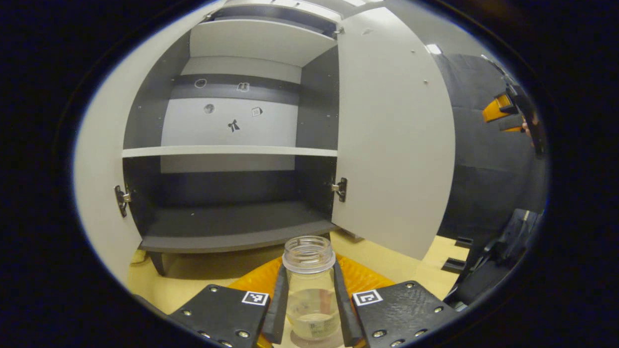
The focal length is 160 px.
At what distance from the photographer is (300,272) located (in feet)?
0.308

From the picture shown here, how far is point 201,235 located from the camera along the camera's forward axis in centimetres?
27.1

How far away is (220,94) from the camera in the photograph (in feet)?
1.423

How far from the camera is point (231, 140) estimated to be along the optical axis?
0.492m

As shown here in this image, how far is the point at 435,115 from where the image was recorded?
17.5 centimetres

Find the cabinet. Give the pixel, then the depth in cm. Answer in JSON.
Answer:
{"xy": [226, 158], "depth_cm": 47.8}

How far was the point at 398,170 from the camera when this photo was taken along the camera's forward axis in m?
0.246

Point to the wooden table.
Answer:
(186, 287)

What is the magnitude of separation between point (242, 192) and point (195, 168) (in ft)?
0.633

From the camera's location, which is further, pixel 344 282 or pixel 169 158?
pixel 169 158

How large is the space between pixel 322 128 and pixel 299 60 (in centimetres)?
40.4

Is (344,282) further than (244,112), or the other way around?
(244,112)

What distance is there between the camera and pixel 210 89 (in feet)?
1.340

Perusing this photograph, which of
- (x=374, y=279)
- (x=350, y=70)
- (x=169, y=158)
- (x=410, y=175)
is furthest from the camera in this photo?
(x=169, y=158)

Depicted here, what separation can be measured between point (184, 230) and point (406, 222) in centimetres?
46.9

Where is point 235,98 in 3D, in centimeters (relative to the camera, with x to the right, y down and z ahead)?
(-26.0, -30.6, 46.5)

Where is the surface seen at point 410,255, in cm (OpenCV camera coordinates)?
(18.6, 16.8, 21.2)

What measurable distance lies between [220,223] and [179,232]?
4.61 inches

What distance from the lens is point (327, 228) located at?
0.363 meters
